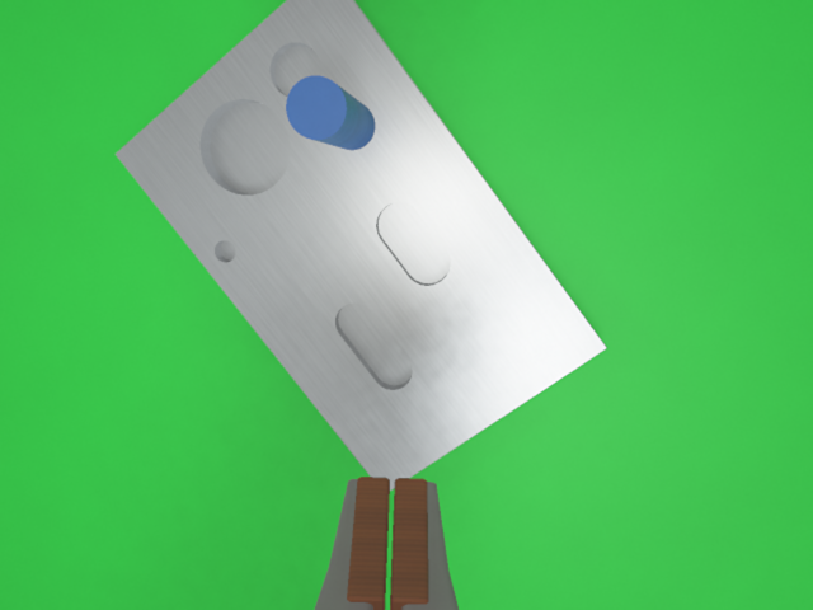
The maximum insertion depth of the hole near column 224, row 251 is 0.3 inches.
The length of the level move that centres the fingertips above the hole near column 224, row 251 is 4.0 inches.
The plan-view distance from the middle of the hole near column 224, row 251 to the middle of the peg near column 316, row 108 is 3.2 inches.
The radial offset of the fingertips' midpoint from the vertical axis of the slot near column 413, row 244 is 1.9 inches.
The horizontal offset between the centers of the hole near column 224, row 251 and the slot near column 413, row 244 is 3.4 inches.
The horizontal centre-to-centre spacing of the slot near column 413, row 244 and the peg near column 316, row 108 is 2.2 inches.
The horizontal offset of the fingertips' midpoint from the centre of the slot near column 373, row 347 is 1.0 inches.
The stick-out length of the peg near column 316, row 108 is 2.4 inches.
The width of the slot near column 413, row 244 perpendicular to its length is 0.8 inches.
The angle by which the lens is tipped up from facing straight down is 12°.
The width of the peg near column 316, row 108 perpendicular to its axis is 0.8 inches.
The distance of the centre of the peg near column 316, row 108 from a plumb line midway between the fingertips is 4.0 inches.
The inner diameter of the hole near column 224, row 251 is 0.4 inches.
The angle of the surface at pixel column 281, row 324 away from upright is 90°.
